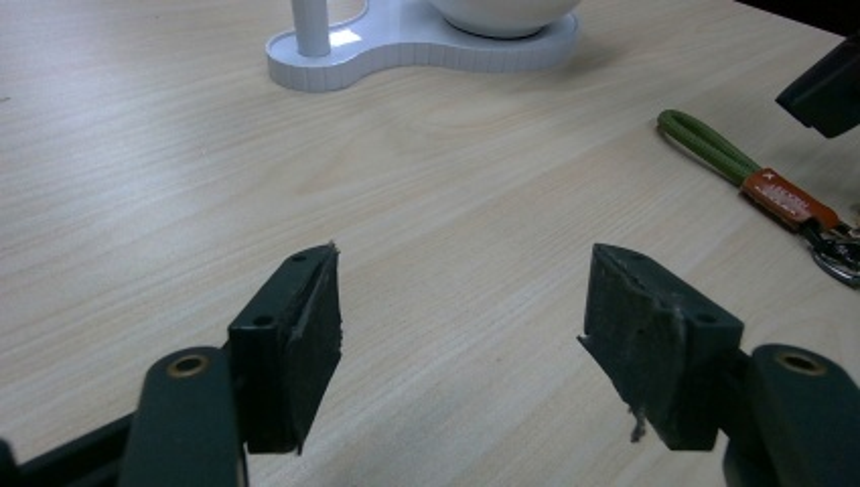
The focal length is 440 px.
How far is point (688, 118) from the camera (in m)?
0.261
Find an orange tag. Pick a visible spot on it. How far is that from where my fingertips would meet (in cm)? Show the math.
Where the fingertips would meet: at (467, 272), depth: about 11.4 cm
Orange tag: at (771, 191), depth: about 21.5 cm
Ahead = object depth - fingertip depth = 21.5 - 11.4 = 10.1 cm
Right of the fingertips: about 15.9 cm
Down from the fingertips: about -3.3 cm
Total distance = sqrt(ahead^2 + right^2 + down^2) = sqrt(10.1^2 + 15.9^2 + (-3.3)^2) = 19.1 cm
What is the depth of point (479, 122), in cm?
25.5
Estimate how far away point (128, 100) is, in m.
0.238
